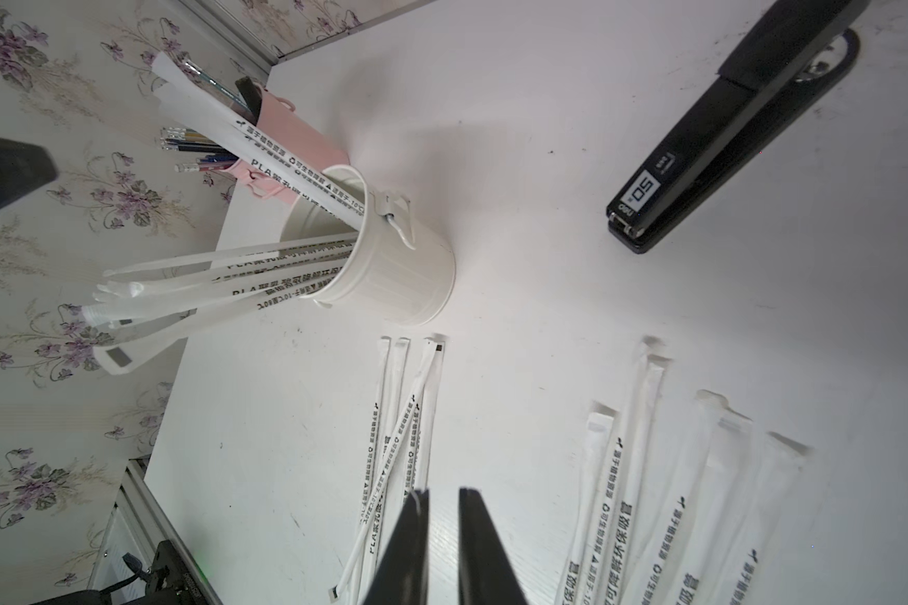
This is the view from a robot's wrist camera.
Prompt: Pushing the black stapler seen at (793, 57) rightward: does that bring it nearer the image centre?
Response: no

Prompt: Were the pink case seen at (281, 124) exchanged with an item placed at the very middle of the picture, in which direction, right or left, would the pink case seen at (281, 124) be carried?
Response: right

